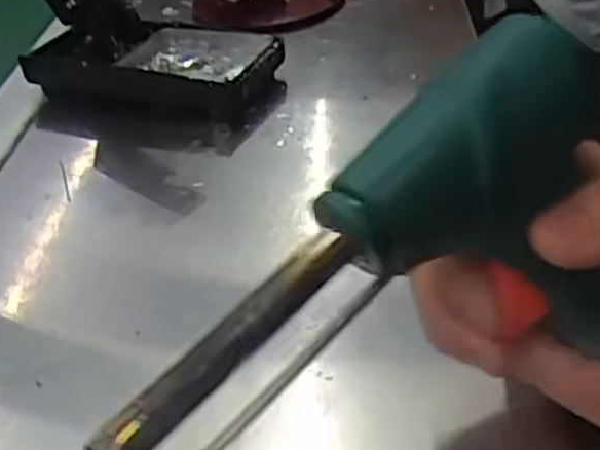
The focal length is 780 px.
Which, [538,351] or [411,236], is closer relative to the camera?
[411,236]

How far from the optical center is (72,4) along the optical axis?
517mm

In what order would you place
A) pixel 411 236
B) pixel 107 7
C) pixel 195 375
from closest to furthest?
pixel 195 375, pixel 411 236, pixel 107 7

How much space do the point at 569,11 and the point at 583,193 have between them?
83.9 cm

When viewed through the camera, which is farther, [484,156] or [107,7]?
[107,7]

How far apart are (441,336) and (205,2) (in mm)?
462

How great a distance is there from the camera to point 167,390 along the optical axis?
0.623 feet

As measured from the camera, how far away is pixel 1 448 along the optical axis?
28.7 cm

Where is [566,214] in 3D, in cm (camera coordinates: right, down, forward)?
(7.5, -0.3, 21.9)

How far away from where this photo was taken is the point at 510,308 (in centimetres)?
23.4

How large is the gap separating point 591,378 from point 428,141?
0.323ft

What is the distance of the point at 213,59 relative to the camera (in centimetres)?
53.3

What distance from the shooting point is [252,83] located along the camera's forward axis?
0.49m

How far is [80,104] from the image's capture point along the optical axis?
53.1 cm

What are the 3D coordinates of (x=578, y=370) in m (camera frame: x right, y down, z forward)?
(0.088, 0.046, 0.247)

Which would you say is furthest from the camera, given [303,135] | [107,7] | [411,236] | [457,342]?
[107,7]

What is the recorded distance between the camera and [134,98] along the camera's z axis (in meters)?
0.50

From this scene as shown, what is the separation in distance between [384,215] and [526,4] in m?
0.89

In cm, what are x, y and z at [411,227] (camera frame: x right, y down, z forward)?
(3.0, 0.1, 20.9)

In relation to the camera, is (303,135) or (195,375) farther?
(303,135)

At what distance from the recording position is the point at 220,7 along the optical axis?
2.004 ft

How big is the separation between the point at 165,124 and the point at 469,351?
315mm
